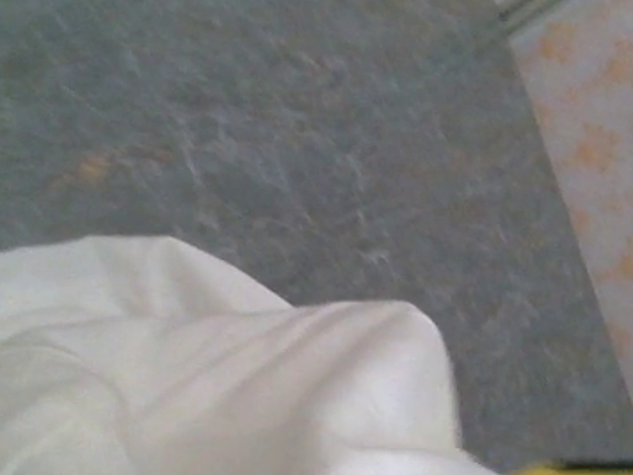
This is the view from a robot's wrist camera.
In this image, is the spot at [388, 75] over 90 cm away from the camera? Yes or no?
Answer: No
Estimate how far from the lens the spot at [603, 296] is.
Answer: Estimated at 76.9 cm.
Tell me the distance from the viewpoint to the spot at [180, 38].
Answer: Roughly 42.0 cm from the viewpoint.
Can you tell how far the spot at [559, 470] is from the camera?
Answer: About 19.4 cm from the camera.
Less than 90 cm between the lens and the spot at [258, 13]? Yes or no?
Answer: Yes
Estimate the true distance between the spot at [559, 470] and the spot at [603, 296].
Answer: I get 62.7 cm.
